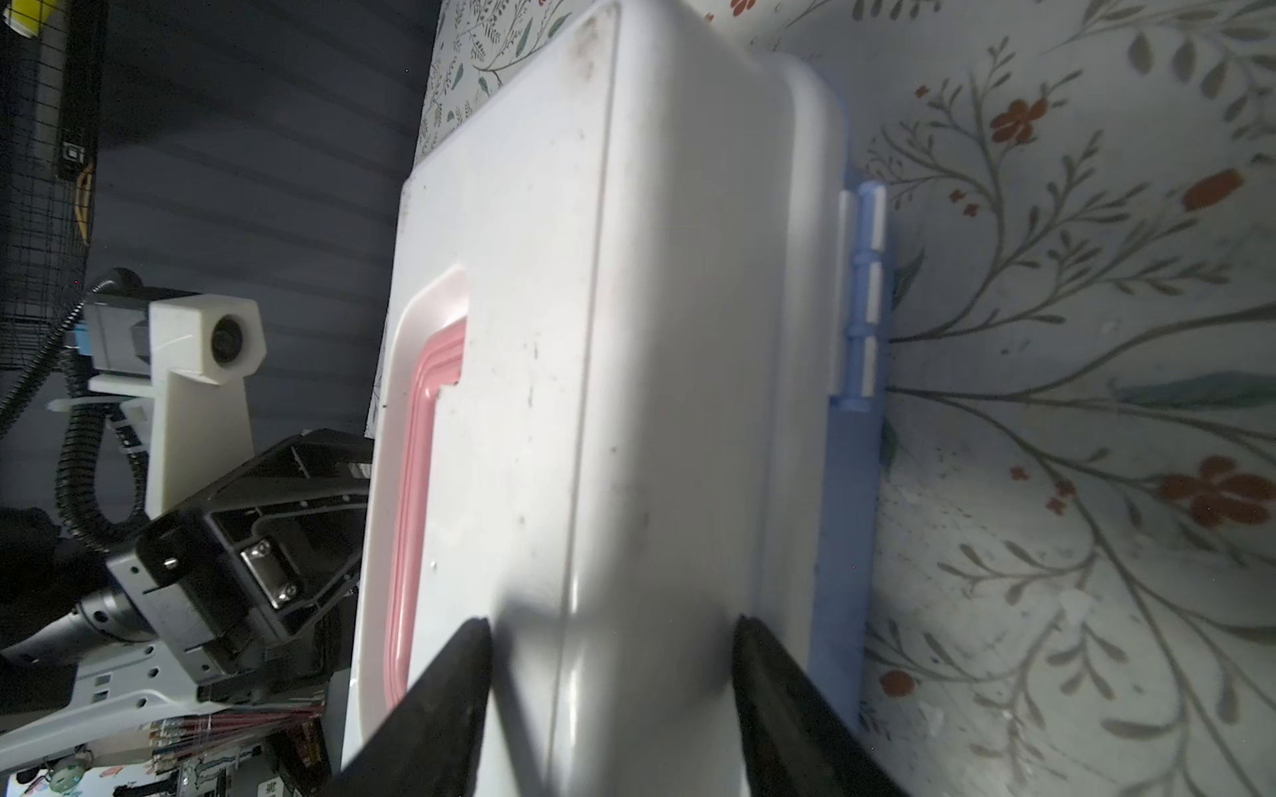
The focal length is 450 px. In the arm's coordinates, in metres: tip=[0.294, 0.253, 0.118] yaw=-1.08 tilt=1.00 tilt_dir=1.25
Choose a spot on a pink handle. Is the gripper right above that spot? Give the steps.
Pink handle: at (436, 372)
Spot straight below the gripper: (611, 644)
Error right in the image ≈ -0.062 m
Error up in the image ≈ 0.064 m
Image right, in the arm's axes = (cos(yaw), sin(yaw)) = (cos(-1.08), sin(-1.08)) = (0.471, -0.882)
Image up, in the arm's axes = (-sin(yaw), cos(yaw)) = (0.882, 0.471)
Move = error right × image right + error up × image up = -0.062 × (0.471, -0.882) + 0.064 × (0.882, 0.471) = (0.027, 0.085) m
Target = tip + move = (0.294, 0.253) + (0.027, 0.085) = (0.321, 0.338) m
Length of the move = √(0.027² + 0.085²) = 0.089 m
Lined up (within 0.02 m)? 0.089 ≥ 0.02, so no
